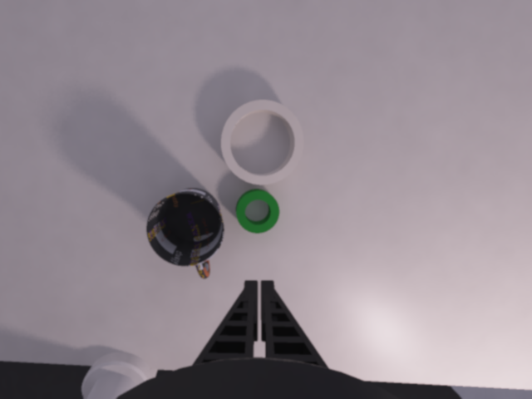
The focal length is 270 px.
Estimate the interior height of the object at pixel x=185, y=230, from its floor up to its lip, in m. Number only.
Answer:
0.066
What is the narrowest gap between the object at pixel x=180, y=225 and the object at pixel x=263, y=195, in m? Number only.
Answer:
0.018
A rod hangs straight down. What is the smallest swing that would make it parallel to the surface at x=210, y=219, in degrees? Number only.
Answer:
90
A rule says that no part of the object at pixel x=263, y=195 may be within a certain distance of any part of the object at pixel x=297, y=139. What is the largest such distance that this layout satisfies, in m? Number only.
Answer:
0.008
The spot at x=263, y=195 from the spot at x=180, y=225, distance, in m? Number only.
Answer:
0.114
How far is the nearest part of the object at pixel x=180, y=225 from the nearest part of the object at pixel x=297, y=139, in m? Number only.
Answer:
0.039
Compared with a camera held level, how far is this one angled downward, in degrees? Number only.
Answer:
77
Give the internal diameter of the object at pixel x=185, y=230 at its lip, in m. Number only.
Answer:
0.078
